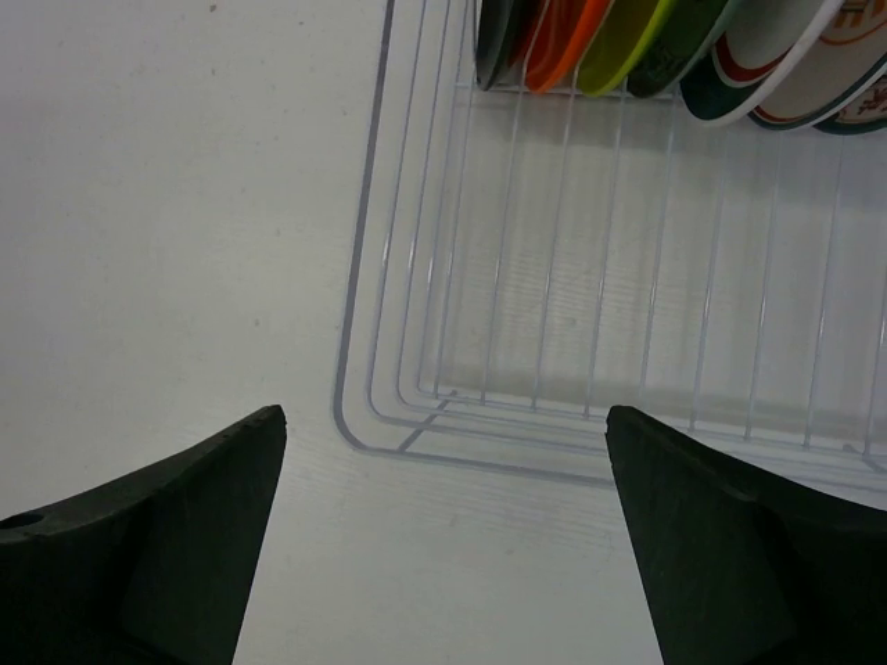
(1) gap between jaw tips and the dark green plate at (496,42), in m? No need to be exact. Format: JSON
Solution: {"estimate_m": 0.20}
(2) Report the distance the orange plate at (571,21) lies ahead of the fingertips along the gripper's heading. Answer in m. No need to be exact. Format: JSON
Solution: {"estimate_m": 0.19}
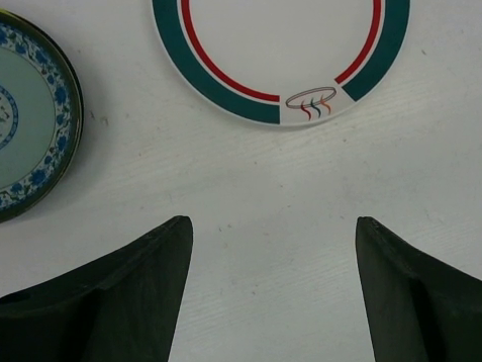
(3) gap between jaw tips and the small teal-patterned plate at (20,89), in m? No need to be exact. Format: JSON
Solution: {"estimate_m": 0.24}
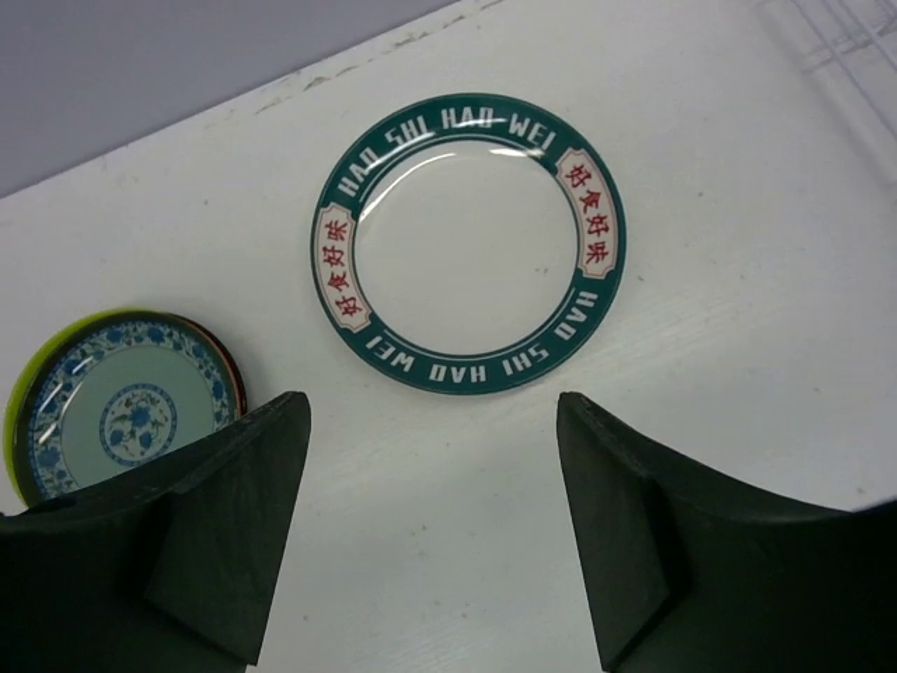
(4) gap between jaw tips and the small teal-patterned plate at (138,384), in m? No need to be exact. Format: JSON
Solution: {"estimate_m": 0.29}
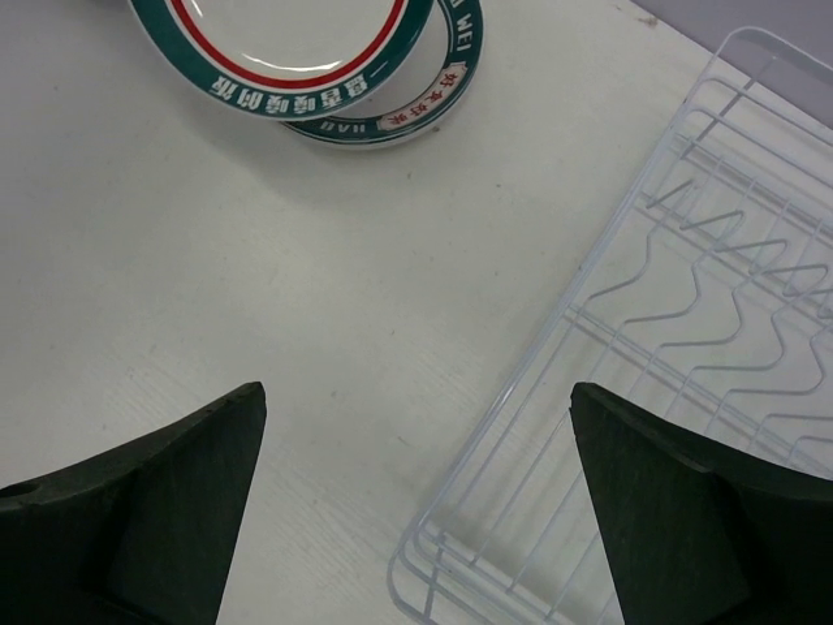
(5) gap between jaw tips and the plate at (404,110), in m? No need to be exact. Format: JSON
Solution: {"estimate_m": 0.32}
